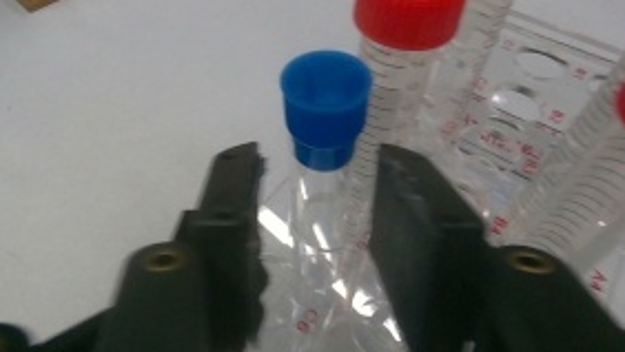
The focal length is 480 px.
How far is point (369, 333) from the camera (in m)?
0.17
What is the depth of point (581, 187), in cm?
9.2
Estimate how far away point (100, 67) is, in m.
0.27
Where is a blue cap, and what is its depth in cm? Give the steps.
Location: (326, 76)
Endpoints: (326, 52), (326, 169)
Size in the image = 169 − 52 = 117 px
Real size ≈ 1.9 cm
Distance = focal length × real size / size in the image = 480 × 1.9 / 117 = 7.8 cm
